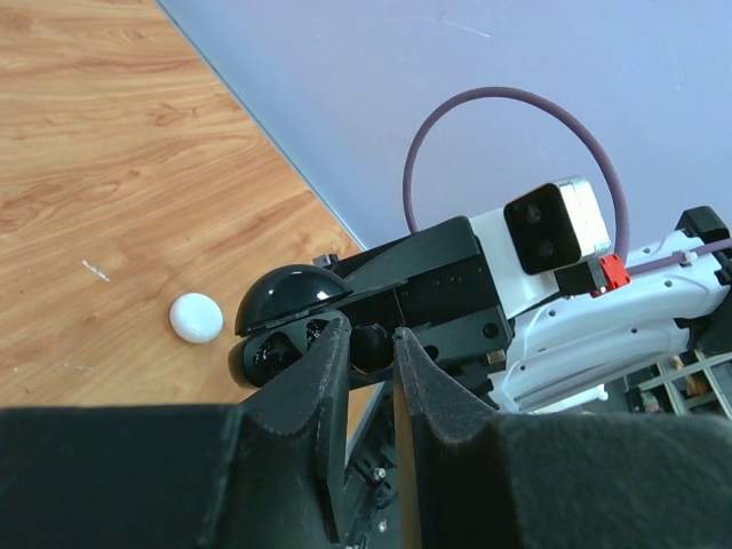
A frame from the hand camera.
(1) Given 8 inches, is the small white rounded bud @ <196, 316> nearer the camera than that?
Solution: no
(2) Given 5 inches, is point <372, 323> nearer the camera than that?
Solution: no
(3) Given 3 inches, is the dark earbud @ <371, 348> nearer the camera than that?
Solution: no
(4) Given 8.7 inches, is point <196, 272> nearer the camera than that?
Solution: no
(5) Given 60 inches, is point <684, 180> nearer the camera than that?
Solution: yes
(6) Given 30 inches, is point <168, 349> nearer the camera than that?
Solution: yes
